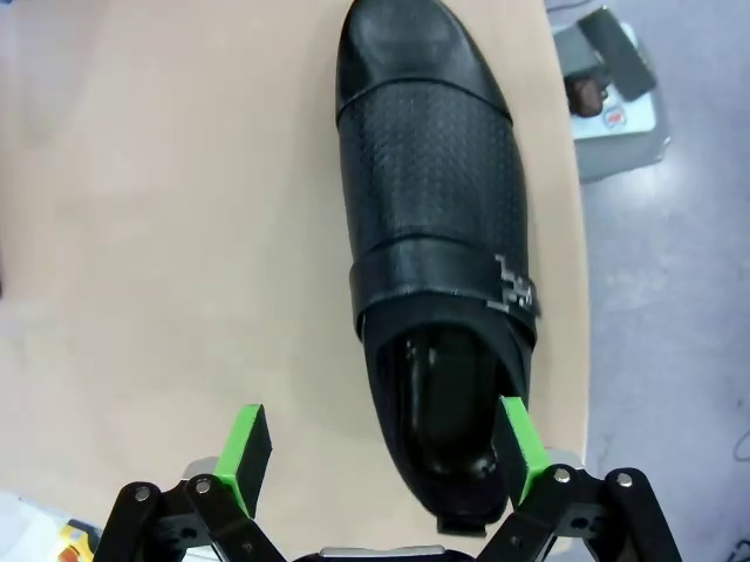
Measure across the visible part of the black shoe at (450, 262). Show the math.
True size ≈ 7.8 cm
Opposite edges: (351, 272), (526, 255)
Size in pixels = √((526 − 351)² + (272 − 255)²) = 176 px
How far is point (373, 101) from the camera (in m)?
0.18
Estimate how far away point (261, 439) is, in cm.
12.5
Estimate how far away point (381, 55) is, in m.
0.18
